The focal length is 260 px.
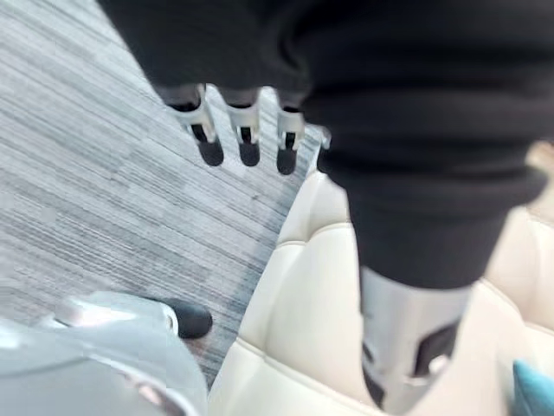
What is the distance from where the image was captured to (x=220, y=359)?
1.820 feet

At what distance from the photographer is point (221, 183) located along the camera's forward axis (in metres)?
0.660

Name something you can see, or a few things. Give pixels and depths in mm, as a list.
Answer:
- grey striped carpet [95, 173]: 556 mm

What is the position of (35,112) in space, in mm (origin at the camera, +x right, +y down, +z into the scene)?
(-523, -218, 546)

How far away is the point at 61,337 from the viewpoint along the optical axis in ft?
0.440

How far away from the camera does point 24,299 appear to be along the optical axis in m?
0.447

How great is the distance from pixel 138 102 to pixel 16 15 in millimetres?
337

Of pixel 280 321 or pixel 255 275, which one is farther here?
pixel 255 275

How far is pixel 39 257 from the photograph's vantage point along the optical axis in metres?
0.474

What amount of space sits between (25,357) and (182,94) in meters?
0.132

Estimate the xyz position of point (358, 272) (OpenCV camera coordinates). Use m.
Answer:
(0.020, 0.015, 0.071)

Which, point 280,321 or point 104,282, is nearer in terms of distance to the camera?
point 280,321

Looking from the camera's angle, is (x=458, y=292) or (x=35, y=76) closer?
(x=458, y=292)

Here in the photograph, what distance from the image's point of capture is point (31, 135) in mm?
531

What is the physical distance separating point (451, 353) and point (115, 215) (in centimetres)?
61.4

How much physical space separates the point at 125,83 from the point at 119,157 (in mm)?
201

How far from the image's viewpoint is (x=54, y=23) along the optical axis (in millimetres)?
616

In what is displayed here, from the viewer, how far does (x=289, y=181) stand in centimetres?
73.7
